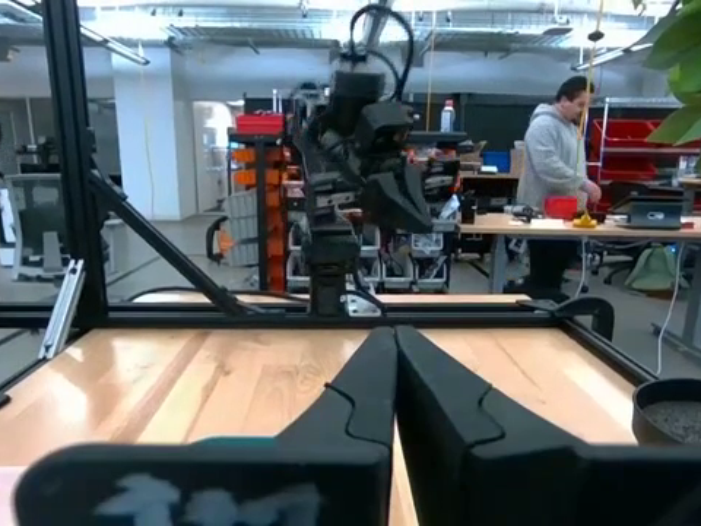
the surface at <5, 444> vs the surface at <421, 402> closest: surface at <421, 402>
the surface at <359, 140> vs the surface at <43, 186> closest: surface at <359, 140>
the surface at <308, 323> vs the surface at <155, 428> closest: surface at <155, 428>
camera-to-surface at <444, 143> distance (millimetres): 2181
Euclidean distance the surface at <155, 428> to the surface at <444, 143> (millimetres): 1969
